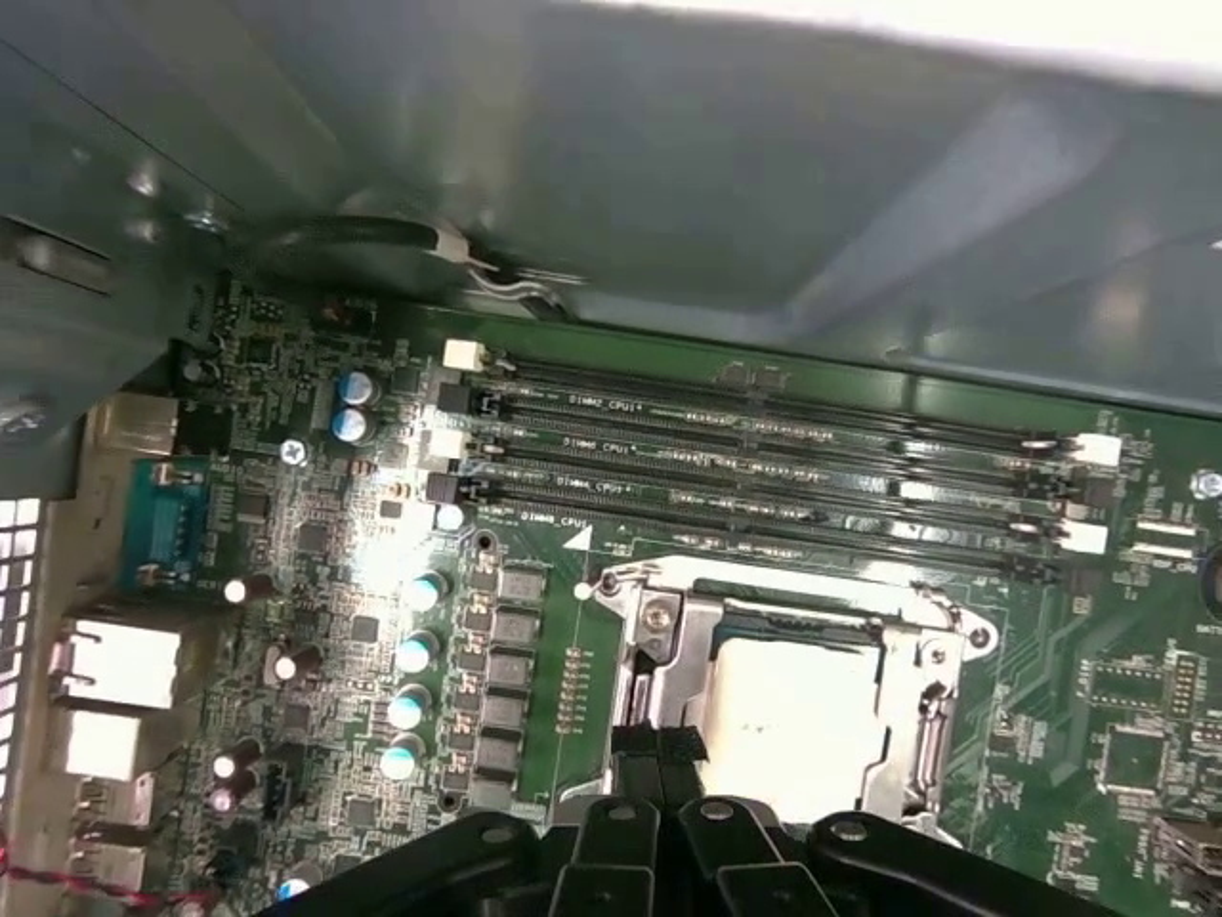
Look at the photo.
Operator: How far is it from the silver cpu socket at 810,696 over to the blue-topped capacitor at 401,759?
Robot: 0.100m.
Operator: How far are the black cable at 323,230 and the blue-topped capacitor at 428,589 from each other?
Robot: 0.088m.
